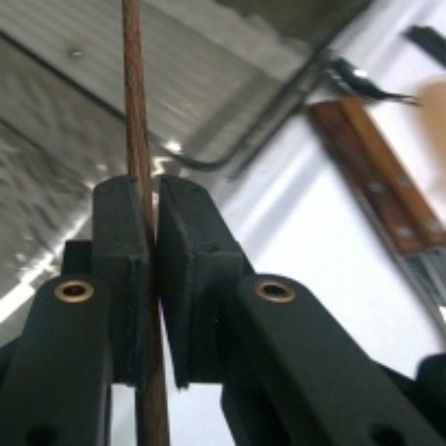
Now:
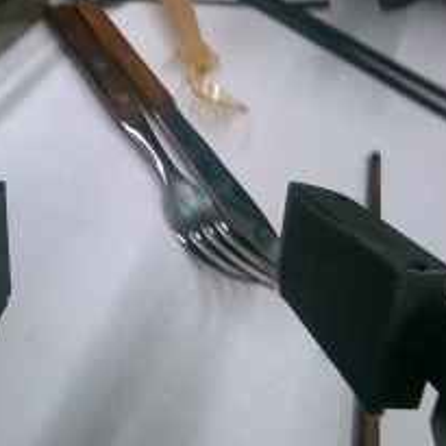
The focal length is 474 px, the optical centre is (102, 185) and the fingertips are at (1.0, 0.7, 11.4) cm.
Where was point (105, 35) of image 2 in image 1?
[377, 151]
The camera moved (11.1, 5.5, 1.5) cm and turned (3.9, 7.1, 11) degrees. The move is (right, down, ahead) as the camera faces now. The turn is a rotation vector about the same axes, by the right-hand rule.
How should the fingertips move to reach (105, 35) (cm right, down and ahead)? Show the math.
Match in image 1: (377, 151)
Lens distortion: small
Corrected for the turn = (377, 151) rotated by (-3.9, -7.1, -11) degrees = (295, 141)
Parallax in x = 295 - 105 = 190 px
Pixels from centre = 295 - 102 = 193 px
Depth = (focal length × move right - pixels from centre × move ahead) / parallax = (474 × 11.1 - 193 × 1.5) / 190 = (5261.4 - 289.5) / 190 = 4971.9 / 190 = 26.2 cm
Right of the camera = (x - centre x) × depth / focal length = (105 - 102) × 26.2 / 474 = 0.2 cm
Down from the camera = (y - centre y) × depth / focal length = (35 - 185) × 26.2 / 474 = -8.3 cm
From the fingertips = (right, down, depth) - fingertips = (0.2, -8.3, 26.2) - (1.0, 0.7, 11.4) = (-0.8, -9.0, 14.8) cm
Between the fingers? no
